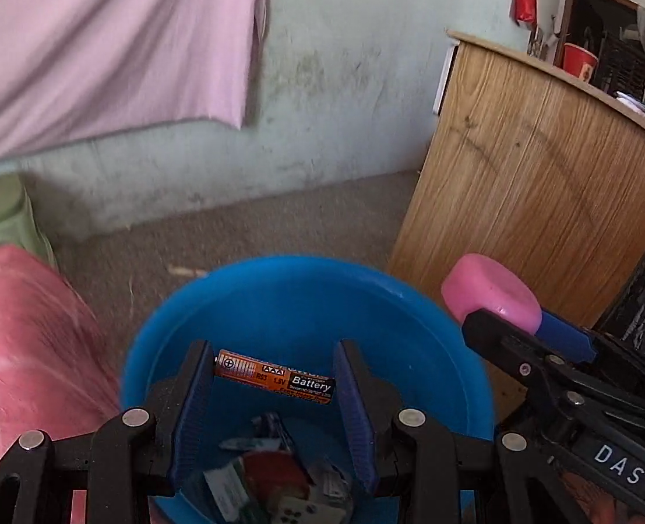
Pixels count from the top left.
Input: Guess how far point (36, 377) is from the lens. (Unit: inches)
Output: Roughly 5.3 inches.
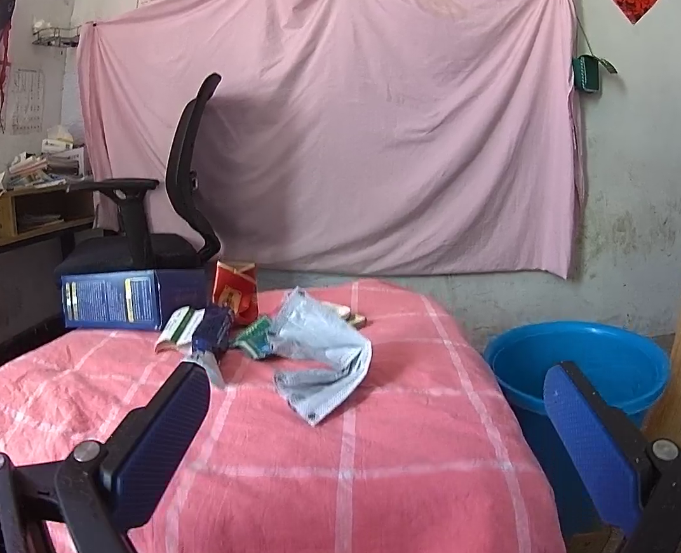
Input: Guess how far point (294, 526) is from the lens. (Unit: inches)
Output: Roughly 7.3 inches.
